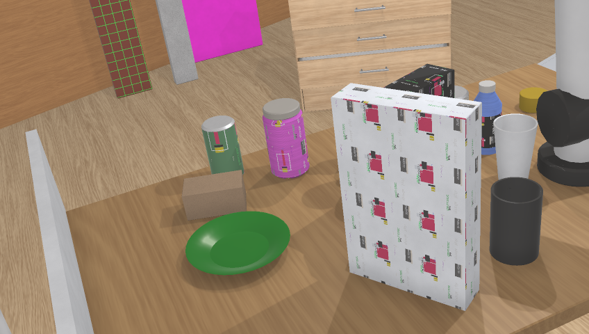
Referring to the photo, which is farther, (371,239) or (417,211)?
(371,239)

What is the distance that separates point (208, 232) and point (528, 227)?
527 mm

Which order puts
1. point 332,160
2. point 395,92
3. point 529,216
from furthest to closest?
point 332,160 > point 529,216 > point 395,92

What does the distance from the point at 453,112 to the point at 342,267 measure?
0.351 metres

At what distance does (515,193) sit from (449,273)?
19.4 centimetres

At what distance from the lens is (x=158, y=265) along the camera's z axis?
1.096m

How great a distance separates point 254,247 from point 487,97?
520 millimetres

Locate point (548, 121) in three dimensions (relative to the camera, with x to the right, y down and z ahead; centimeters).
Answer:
(44.4, -8.0, 113.9)

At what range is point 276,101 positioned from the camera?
1.268 metres

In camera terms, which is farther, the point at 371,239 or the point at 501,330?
the point at 371,239

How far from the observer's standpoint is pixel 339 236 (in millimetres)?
1100

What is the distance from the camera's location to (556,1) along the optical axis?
1.064 meters

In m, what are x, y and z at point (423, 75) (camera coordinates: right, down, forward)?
(0.220, -0.156, 1.114)

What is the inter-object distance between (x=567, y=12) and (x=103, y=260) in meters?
0.876

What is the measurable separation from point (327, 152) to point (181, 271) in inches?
17.19

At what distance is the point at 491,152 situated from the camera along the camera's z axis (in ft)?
4.160

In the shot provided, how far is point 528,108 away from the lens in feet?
4.583

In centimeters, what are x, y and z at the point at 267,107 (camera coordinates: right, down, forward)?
(-5.1, -11.4, 124.7)

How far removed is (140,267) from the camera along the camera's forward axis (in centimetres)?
109.7

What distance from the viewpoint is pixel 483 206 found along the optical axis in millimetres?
1124

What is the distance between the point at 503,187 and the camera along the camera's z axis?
991 mm

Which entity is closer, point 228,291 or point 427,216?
point 427,216

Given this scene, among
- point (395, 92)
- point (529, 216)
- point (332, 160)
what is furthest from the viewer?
point (332, 160)
